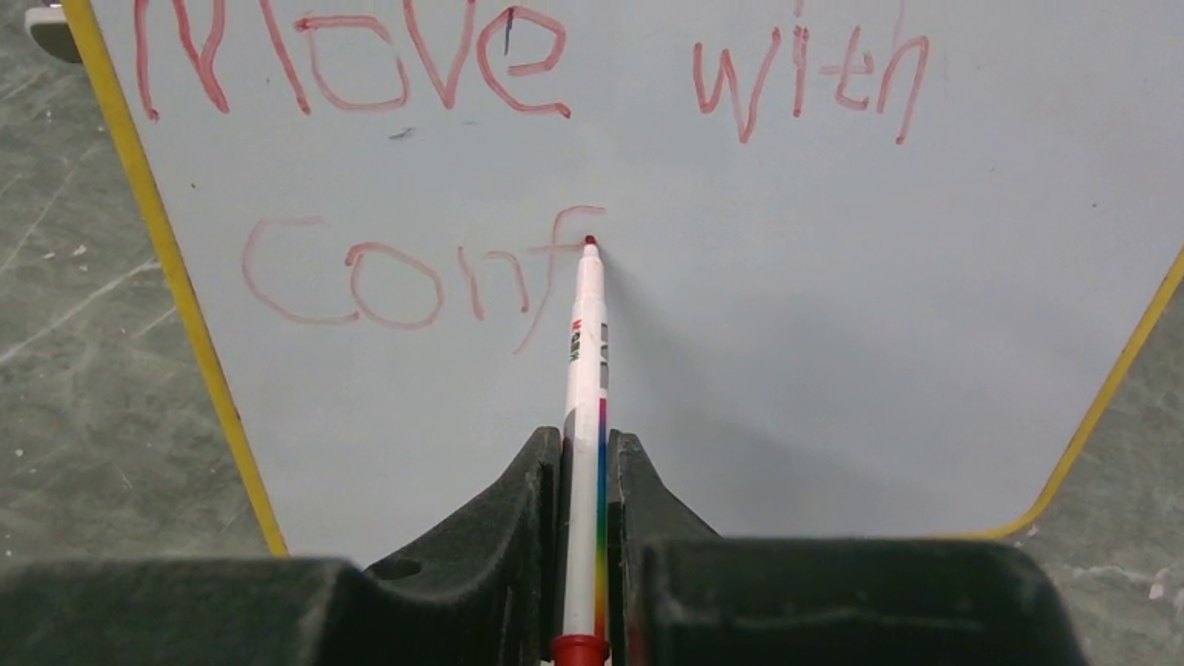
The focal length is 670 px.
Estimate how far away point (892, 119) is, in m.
0.198
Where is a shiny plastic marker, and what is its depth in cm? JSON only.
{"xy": [578, 649], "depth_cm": 10.3}
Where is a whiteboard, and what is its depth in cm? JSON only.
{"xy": [888, 188], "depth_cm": 21.1}
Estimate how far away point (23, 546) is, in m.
0.290
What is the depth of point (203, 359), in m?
0.217
